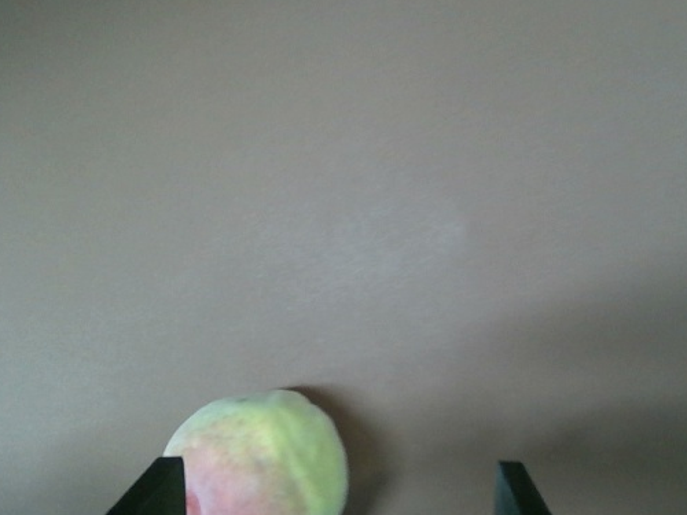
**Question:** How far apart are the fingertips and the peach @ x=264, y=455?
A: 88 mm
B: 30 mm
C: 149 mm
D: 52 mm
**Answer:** D

